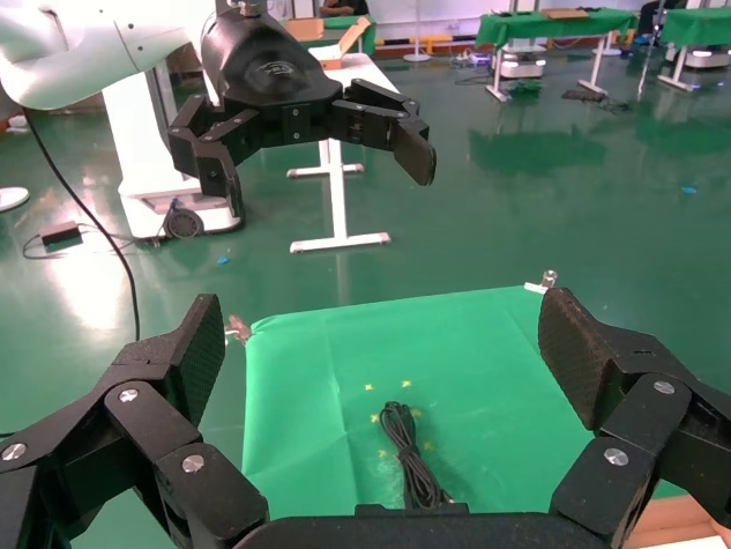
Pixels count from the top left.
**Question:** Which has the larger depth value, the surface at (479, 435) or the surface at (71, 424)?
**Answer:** surface at (479, 435)

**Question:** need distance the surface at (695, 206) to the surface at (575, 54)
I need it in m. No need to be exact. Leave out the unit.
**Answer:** 3.5

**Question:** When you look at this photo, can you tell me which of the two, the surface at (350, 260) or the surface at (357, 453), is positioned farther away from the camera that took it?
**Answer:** surface at (350, 260)

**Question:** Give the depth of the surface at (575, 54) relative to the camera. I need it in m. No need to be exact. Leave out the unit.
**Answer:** 5.4

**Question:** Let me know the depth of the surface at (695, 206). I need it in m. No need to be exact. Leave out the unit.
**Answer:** 2.6

